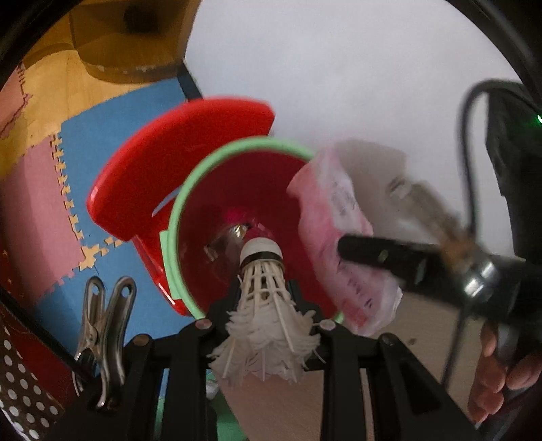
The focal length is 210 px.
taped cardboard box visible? No
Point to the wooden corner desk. This photo doesn't show any wooden corner desk.
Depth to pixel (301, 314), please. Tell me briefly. It's roughly 3.6 inches from the lens.
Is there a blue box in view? No
